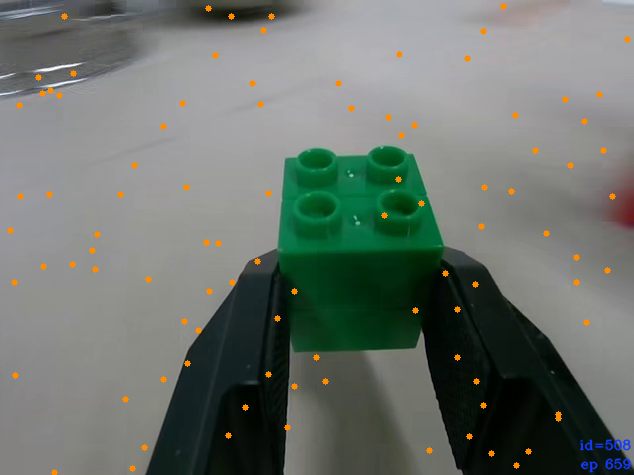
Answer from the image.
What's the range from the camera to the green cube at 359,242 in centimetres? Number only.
7.7
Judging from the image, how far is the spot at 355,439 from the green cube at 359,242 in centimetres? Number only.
6.3
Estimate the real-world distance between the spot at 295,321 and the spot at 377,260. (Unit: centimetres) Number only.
2.7
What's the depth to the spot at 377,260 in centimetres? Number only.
7.8
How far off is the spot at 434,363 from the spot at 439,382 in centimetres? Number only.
0.5
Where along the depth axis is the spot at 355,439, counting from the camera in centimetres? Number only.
10.8
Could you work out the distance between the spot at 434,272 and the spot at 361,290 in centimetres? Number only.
1.6
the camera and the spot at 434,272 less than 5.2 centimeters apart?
no
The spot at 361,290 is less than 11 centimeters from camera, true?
yes
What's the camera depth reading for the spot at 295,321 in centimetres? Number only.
9.2
